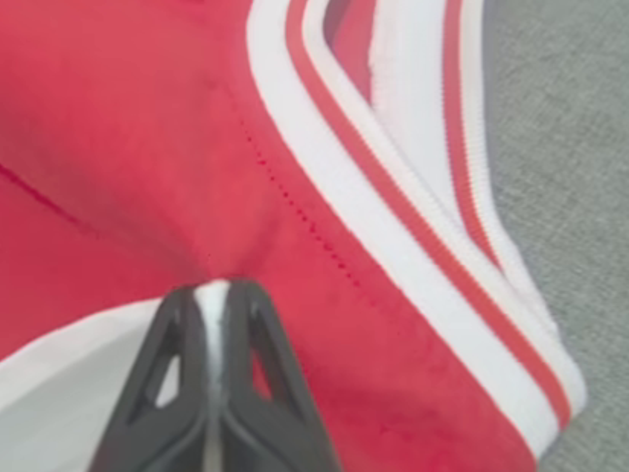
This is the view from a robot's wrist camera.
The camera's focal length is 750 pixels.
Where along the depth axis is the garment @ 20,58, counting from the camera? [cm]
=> 11.6 cm
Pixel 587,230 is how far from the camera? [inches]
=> 6.4 in
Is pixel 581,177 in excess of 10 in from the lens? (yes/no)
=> no
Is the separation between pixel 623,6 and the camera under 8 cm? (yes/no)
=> no
